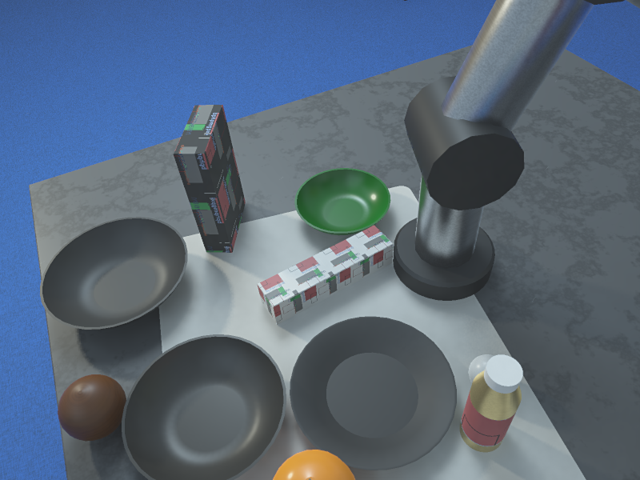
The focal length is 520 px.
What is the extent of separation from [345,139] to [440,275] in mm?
351

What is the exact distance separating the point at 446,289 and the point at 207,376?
29.8 centimetres

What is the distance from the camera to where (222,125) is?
67.6cm

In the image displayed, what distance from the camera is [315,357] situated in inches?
23.40

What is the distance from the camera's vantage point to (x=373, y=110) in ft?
3.111

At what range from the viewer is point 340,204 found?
0.780m

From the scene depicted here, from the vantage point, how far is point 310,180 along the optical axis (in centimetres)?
78.2

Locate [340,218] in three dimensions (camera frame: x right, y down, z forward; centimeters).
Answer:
(3.0, -3.1, 75.9)

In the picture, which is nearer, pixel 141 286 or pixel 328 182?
pixel 141 286

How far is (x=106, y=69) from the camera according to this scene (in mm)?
2440

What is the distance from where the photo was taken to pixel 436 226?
1.967 ft

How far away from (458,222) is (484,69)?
0.177 meters

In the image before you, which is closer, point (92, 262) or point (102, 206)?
point (92, 262)

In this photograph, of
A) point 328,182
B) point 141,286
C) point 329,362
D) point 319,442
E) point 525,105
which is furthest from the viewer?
point 328,182

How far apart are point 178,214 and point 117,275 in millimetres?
133

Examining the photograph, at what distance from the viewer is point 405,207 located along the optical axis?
77.2cm

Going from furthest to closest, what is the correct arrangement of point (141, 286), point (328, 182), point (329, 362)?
point (328, 182), point (141, 286), point (329, 362)

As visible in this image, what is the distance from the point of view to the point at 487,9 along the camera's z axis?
2603mm

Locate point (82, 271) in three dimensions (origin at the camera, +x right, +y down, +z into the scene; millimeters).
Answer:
(-322, 43, 711)

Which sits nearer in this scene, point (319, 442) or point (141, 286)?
point (319, 442)

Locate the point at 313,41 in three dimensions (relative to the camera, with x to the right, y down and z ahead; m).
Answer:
(-0.032, -0.946, 2.494)

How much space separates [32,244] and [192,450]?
1.399 metres

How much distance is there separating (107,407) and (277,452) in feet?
0.583
